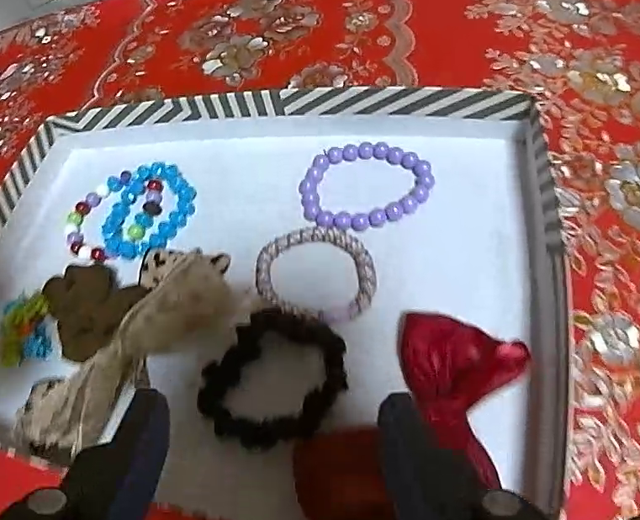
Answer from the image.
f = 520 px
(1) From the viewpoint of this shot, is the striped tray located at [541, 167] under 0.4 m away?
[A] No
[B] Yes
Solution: [B] Yes
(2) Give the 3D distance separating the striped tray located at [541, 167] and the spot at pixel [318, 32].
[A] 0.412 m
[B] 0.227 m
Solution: [B] 0.227 m
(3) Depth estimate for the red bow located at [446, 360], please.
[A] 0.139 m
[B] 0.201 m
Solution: [B] 0.201 m
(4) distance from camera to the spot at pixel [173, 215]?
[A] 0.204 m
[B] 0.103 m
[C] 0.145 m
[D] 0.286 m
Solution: [D] 0.286 m
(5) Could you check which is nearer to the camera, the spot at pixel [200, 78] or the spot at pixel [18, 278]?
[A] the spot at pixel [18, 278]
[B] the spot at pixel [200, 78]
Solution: [A] the spot at pixel [18, 278]
